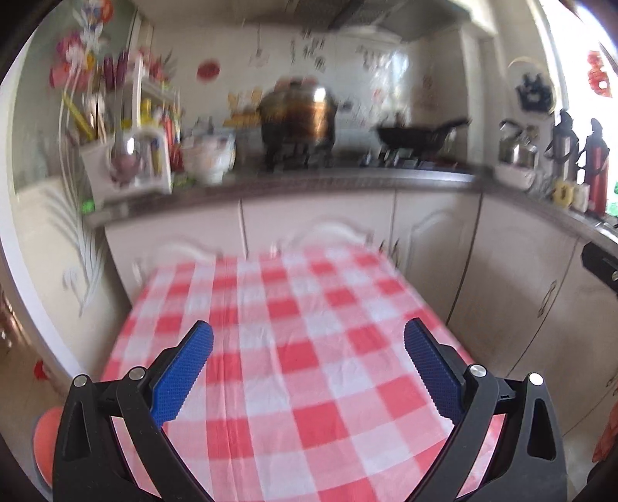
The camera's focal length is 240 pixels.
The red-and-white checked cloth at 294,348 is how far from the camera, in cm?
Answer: Around 33.8 centimetres.
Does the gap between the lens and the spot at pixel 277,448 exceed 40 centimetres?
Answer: No.
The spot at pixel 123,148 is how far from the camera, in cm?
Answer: Around 34.7 centimetres.
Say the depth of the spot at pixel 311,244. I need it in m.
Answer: Around 0.627 metres.
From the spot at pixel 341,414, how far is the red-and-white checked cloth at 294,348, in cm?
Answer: Around 12.8 centimetres.
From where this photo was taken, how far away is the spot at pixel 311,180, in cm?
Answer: Around 52.6 centimetres.
